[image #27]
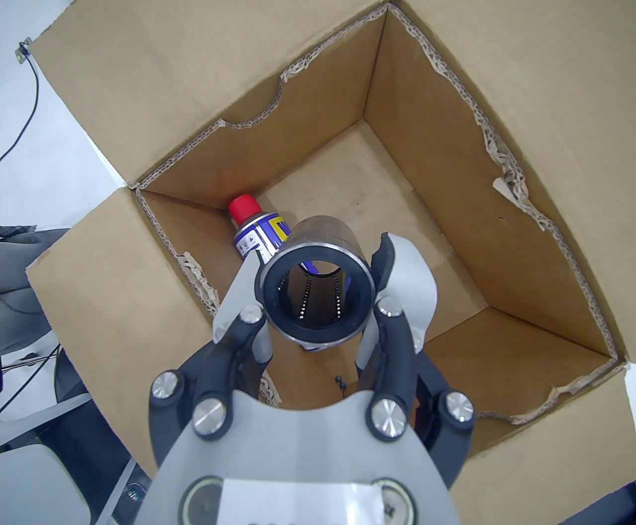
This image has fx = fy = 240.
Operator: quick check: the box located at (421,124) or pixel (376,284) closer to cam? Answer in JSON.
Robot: {"answer": "pixel (376,284)"}
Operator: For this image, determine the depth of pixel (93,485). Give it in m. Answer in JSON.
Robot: {"answer_m": 0.458}
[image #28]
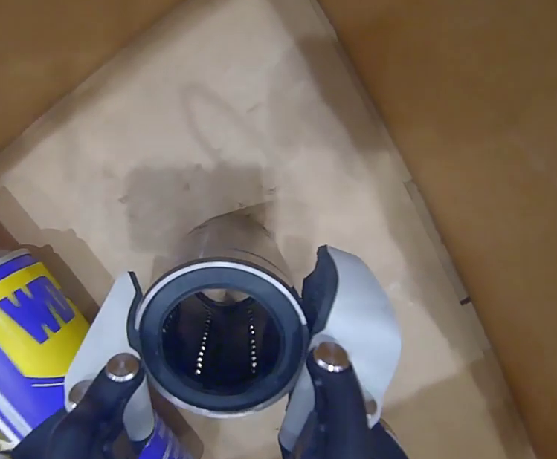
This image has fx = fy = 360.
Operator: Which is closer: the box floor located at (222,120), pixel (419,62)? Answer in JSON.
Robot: {"answer": "pixel (419,62)"}
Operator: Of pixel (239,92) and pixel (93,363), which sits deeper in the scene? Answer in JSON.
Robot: {"answer": "pixel (239,92)"}
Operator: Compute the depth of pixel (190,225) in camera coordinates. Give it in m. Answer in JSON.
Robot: {"answer_m": 0.164}
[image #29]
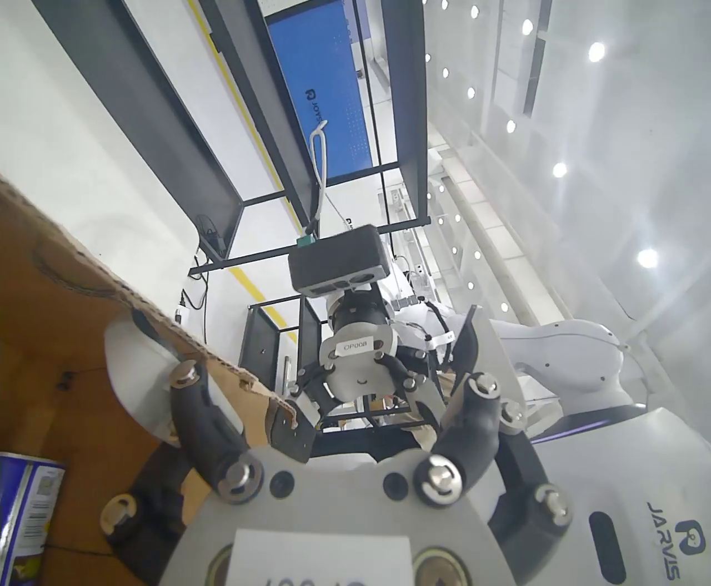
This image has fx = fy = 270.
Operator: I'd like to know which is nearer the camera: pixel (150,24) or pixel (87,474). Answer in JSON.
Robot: {"answer": "pixel (87,474)"}
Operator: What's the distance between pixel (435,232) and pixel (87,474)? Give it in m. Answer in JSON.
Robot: {"answer_m": 5.802}
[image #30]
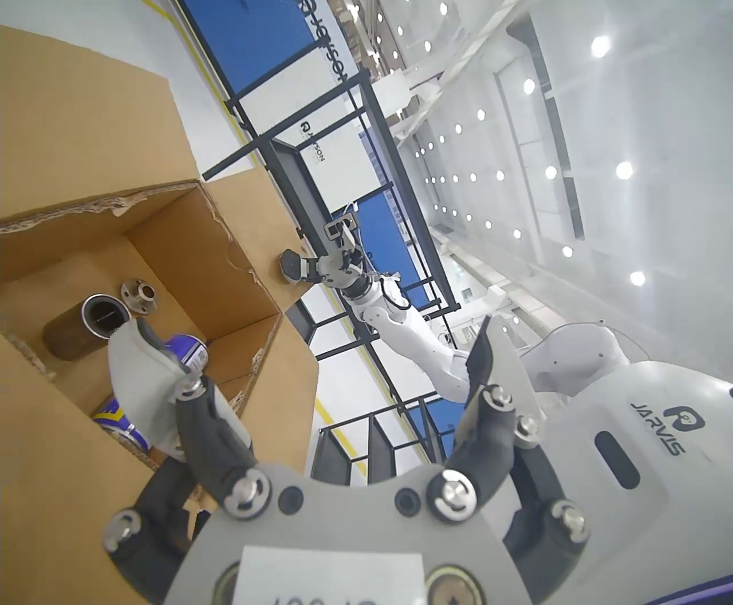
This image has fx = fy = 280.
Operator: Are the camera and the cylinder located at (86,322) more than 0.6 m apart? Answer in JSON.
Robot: {"answer": false}
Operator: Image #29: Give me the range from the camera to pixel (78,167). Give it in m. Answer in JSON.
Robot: {"answer_m": 0.301}
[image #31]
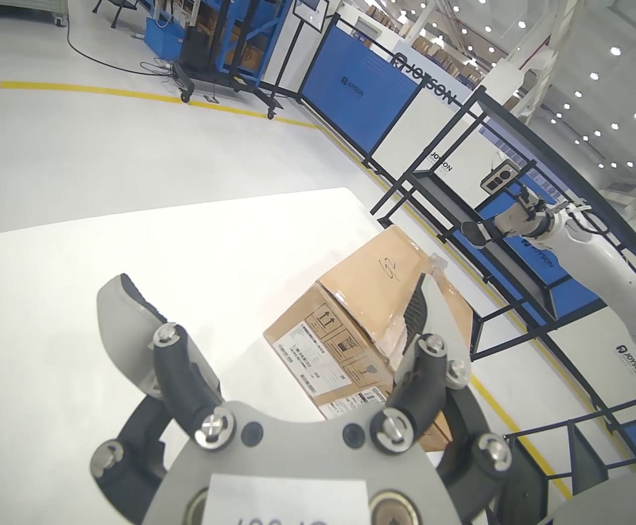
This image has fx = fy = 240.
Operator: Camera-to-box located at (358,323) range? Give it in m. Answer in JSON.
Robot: {"answer_m": 0.267}
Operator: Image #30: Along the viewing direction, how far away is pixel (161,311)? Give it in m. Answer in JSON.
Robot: {"answer_m": 0.397}
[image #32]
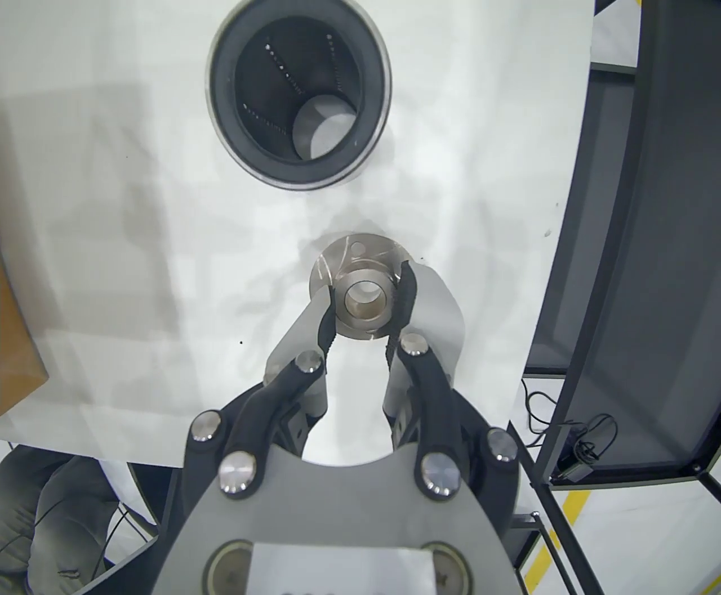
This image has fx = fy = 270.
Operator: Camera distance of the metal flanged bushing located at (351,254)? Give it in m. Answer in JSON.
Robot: {"answer_m": 0.121}
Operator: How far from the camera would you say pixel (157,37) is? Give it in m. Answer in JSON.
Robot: {"answer_m": 0.119}
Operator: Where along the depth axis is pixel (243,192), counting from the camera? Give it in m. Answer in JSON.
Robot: {"answer_m": 0.146}
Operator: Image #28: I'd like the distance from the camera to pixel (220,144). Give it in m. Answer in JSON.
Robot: {"answer_m": 0.158}
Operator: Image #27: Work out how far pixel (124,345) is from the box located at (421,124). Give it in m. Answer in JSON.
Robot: {"answer_m": 0.297}
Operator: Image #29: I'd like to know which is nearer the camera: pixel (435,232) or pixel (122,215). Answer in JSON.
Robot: {"answer": "pixel (122,215)"}
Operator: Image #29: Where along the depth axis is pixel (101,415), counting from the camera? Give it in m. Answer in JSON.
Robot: {"answer_m": 0.218}
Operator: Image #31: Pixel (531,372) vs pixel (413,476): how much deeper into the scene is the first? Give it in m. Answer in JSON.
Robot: {"answer_m": 2.027}
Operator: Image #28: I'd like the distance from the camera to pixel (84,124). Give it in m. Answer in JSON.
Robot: {"answer_m": 0.152}
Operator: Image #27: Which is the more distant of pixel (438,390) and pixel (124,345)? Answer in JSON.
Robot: {"answer": "pixel (124,345)"}
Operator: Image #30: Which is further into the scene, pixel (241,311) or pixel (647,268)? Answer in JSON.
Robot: {"answer": "pixel (647,268)"}
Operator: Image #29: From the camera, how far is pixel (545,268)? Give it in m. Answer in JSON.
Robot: {"answer_m": 4.507}
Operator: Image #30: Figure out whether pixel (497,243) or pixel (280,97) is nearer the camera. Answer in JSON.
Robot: {"answer": "pixel (280,97)"}
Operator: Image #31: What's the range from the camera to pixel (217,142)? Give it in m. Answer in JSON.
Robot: {"answer_m": 1.827}
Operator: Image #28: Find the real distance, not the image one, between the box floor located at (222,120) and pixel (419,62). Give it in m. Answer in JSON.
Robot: {"answer_m": 0.078}
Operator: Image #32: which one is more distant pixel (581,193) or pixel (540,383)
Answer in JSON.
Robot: {"answer": "pixel (540,383)"}
